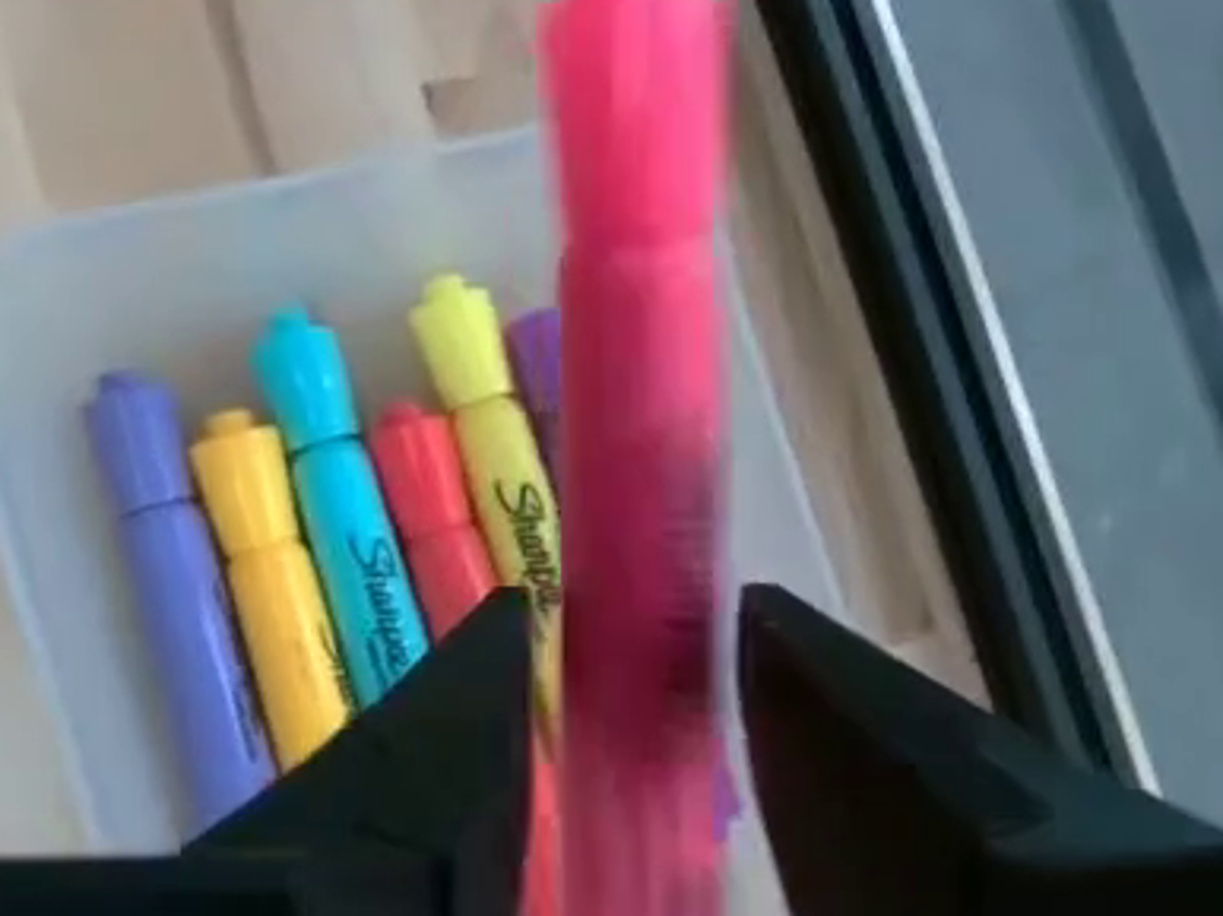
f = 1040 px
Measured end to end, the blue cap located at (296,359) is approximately 1 inch.
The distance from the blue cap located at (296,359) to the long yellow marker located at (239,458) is 1 inch.
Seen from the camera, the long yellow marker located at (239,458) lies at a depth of 8 inches.
